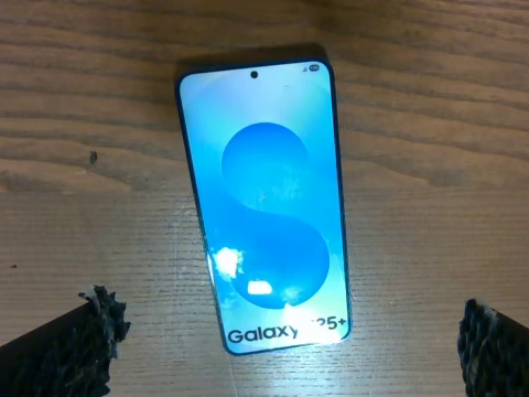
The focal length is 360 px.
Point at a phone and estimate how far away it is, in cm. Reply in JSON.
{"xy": [256, 108], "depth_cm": 17.3}
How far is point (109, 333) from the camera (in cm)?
9.5
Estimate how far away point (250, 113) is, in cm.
17.3
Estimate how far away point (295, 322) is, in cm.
20.5
